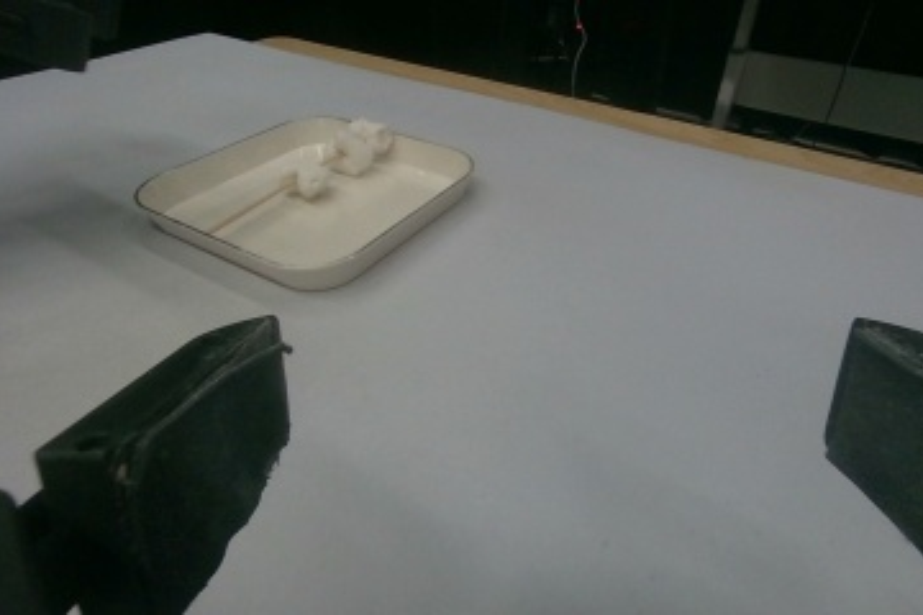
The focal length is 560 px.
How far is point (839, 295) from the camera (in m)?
0.273
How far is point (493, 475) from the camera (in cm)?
19.2
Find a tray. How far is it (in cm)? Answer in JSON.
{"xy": [380, 242], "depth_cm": 27.2}
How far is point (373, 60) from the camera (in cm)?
61.7
